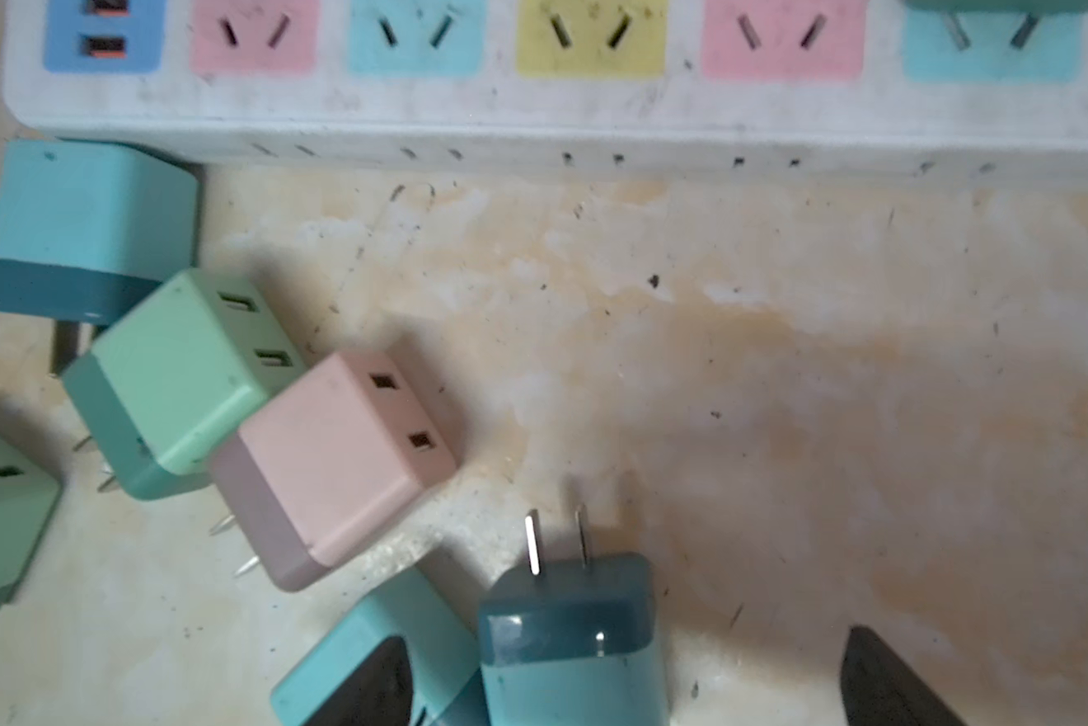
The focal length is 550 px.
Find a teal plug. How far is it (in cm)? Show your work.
Location: (569, 646)
Opposite edges: (481, 665), (659, 646)
Span in pixels = sqrt((659 - 481)^2 + (665 - 646)^2) = 179 px
Actual span: about 4.2 cm
Depth = focal length * actual span / span in pixels = 550 * 4.2 / 179 = 12.9 cm
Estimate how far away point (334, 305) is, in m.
0.17
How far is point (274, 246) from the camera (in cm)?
16.8
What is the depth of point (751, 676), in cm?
14.9
